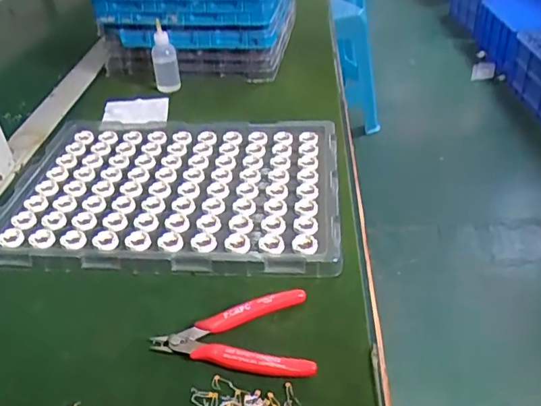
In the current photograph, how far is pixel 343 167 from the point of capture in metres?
0.587

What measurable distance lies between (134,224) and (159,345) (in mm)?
152

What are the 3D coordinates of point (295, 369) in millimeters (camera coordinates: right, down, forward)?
(18, 119, 372)

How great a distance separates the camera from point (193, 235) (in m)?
0.495

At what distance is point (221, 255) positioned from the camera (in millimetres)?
460

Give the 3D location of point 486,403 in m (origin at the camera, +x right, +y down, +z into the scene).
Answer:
(0.474, 0.441, 1.144)

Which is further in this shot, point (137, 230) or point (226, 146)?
point (226, 146)

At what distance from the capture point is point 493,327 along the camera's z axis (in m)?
1.383

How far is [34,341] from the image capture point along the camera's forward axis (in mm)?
419

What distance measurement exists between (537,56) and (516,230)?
0.902 m

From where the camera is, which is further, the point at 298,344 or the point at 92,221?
the point at 92,221

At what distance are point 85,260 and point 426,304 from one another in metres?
1.121

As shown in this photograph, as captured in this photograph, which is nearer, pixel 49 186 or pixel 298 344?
pixel 298 344

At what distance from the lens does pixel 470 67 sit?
97.67 inches

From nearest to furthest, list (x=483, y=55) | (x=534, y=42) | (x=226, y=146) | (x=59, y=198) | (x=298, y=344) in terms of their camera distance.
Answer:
(x=298, y=344)
(x=59, y=198)
(x=226, y=146)
(x=534, y=42)
(x=483, y=55)

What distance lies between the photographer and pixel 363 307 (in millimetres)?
439

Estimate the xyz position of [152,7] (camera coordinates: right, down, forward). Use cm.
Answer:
(-17.5, -29.0, 77.4)

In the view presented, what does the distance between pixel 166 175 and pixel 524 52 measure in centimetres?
190.3

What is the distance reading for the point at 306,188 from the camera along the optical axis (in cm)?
54.6

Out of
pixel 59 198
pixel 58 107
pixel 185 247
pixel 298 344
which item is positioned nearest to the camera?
pixel 298 344

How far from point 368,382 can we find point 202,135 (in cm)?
38.5

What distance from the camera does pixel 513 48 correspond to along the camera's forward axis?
204.1 centimetres

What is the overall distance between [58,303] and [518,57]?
2.121 metres
